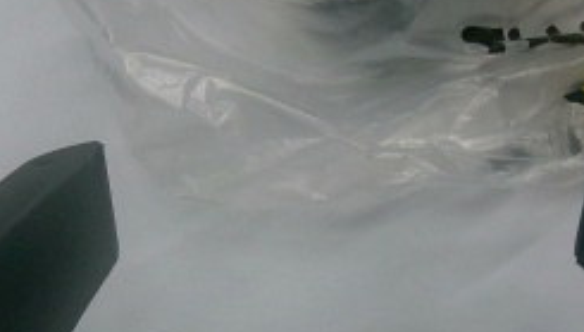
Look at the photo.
From the camera, how far is the spot at <146, 32>?
A) 0.06 m
B) 0.10 m
C) 0.16 m
D) 0.03 m
C
distance camera the spot at <375, 120>
A) 0.21 m
B) 0.15 m
B
Which is at less depth: the spot at <401, 8> or the spot at <63, 302>?
A) the spot at <401, 8>
B) the spot at <63, 302>
B
Is the spot at <75, 91> more in the foreground than the spot at <382, 206>?
A) Yes
B) No
B
What's the z-distance of the spot at <77, 197> from the camera?
A) 0.26 m
B) 0.08 m
C) 0.46 m
D) 0.15 m
B
What's the spatial distance between the spot at <382, 206> and the spot at <375, 120>?
A) 0.05 m
B) 0.03 m
B
